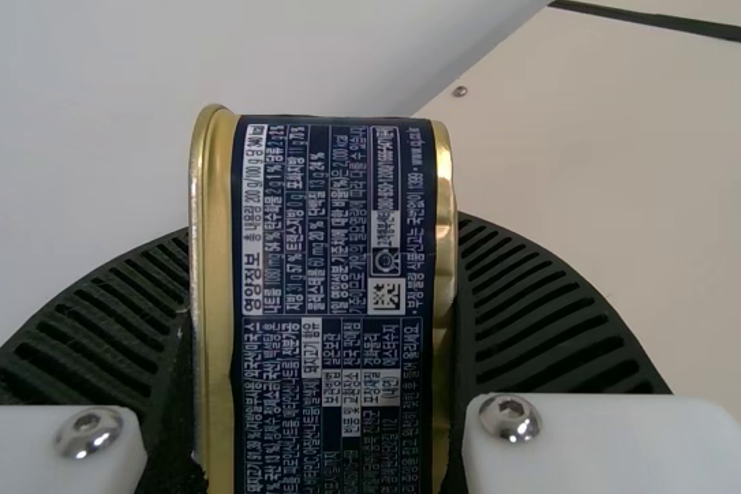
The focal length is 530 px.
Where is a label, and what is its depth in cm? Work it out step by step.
Position in the image: (335, 194)
Edges: (235, 335), (430, 336)
Span in pixels = sqrt((430 - 235)^2 + (336 - 335)^2) = 195 px
True span ≈ 3.6 cm
Distance = focal length * true span / span in pixels = 530 * 3.6 / 195 = 9.8 cm
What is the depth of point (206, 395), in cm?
9.6
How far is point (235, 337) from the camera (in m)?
0.10
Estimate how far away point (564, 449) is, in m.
0.06
